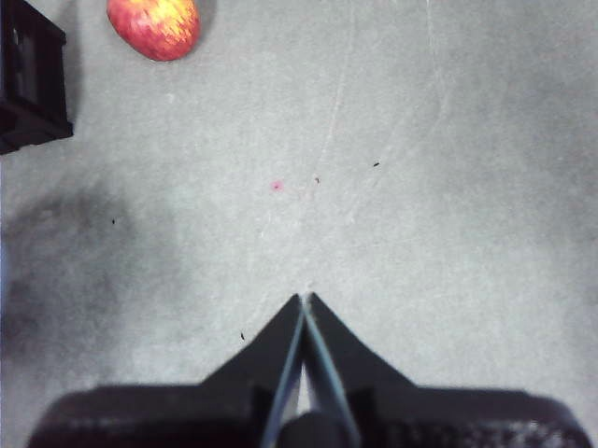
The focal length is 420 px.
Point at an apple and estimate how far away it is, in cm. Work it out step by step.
Position in the image: (154, 26)
Opposite edges: (115, 30), (200, 30)
Span in the image = 200 − 115 = 85 px
Actual span ≈ 7.3 cm
Distance = focal length × actual span ÷ span in the image = 420 × 7.3 ÷ 85 = 36.1 cm
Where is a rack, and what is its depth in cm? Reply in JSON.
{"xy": [28, 84], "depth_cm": 37.4}
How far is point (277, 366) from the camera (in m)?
0.086
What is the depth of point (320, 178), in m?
0.367
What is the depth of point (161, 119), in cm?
40.3
